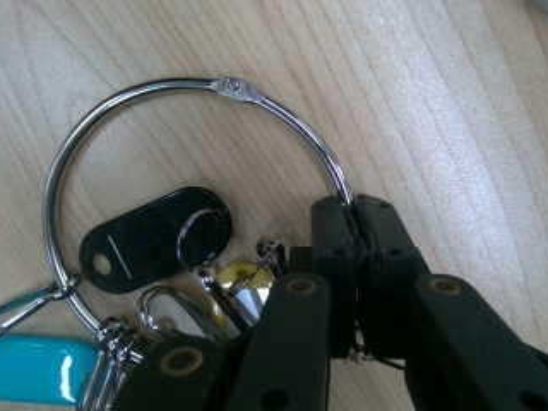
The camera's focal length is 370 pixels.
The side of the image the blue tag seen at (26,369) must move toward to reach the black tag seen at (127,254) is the right.
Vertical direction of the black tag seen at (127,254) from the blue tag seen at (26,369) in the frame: up
